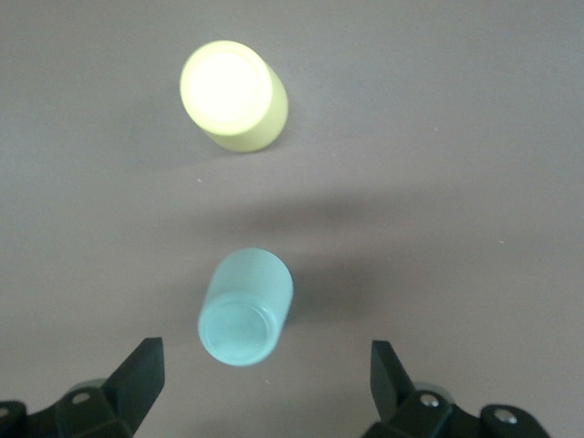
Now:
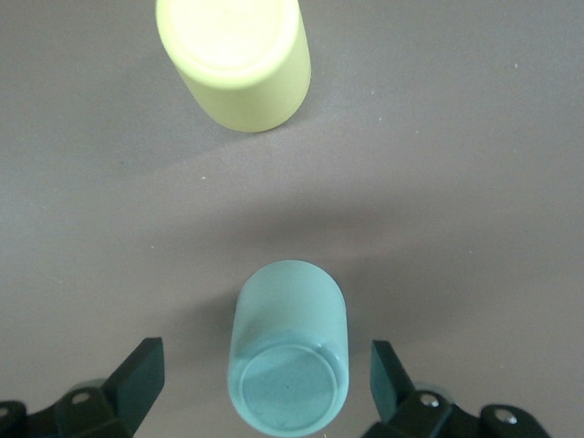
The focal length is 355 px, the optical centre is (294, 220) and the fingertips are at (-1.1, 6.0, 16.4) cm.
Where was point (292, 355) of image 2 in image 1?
[243, 311]
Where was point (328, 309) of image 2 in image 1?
[276, 286]
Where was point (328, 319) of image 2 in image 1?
[273, 293]
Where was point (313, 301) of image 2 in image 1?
[265, 279]
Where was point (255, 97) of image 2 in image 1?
[242, 137]
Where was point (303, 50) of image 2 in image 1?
[279, 105]
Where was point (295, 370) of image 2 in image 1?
[244, 321]
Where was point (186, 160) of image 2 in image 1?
[188, 165]
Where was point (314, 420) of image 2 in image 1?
[252, 355]
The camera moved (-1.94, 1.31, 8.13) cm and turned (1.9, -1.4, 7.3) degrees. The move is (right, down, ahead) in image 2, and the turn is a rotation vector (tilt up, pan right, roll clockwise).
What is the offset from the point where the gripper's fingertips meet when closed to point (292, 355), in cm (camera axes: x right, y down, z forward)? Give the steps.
Same point in image 1: (243, 311)
Lens distortion: small
With the camera's turn undone = (243, 311) rotated by (-1.9, 1.4, -7.3) degrees = (264, 329)
Shift in x = 264 − 292 = -28 px
Pixels from centre = 264 − 294 = -30 px
Depth = (focal length × move right − pixels from centre × move ahead) ÷ shift = (355 × (-1.94) − (-30) × 8.13) ÷ (-28) = (-688.7 − (-243.9)) ÷ (-28) = -444.8 ÷ (-28) = 15.9 cm
Right of the camera = (x − centre x) × depth ÷ focal length = (292 − 294) × 15.9 ÷ 355 = -0.1 cm
Down from the camera = (y − centre y) × depth ÷ focal length = (355 − 220) × 15.9 ÷ 355 = 6.0 cm
Offset = (right, down, depth) − fingertips = (-0.1, 6.0, 15.9) − (-1.1, 6.0, 16.4) = (1.0, 0.0, -0.5) cm
If I closed now, would that point be between the fingertips? yes
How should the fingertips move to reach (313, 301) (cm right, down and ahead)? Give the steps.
Same point in image 1: (265, 279)
Lens distortion: small
With the camera's turn undone = (265, 279) rotated by (-1.9, 1.4, -7.3) degrees = (282, 294)
Shift in x = 282 − 313 = -31 px
Pixels from centre = 282 − 294 = -12 px
Depth = (focal length × move right − pixels from centre × move ahead) ÷ shift = (355 × (-1.94) − (-12) × 8.13) ÷ (-31) = (-688.7 − (-97.56)) ÷ (-31) = -591.14 ÷ (-31) = 19.1 cm
Right of the camera = (x − centre x) × depth ÷ focal length = (313 − 294) × 19.1 ÷ 355 = 1.0 cm
Down from the camera = (y − centre y) × depth ÷ focal length = (301 − 220) × 19.1 ÷ 355 = 4.4 cm
Offset = (right, down, depth) − fingertips = (1.0, 4.4, 19.1) − (-1.1, 6.0, 16.4) = (2.1, -1.6, 2.7) cm
If I closed now, would that point be between the fingertips? no
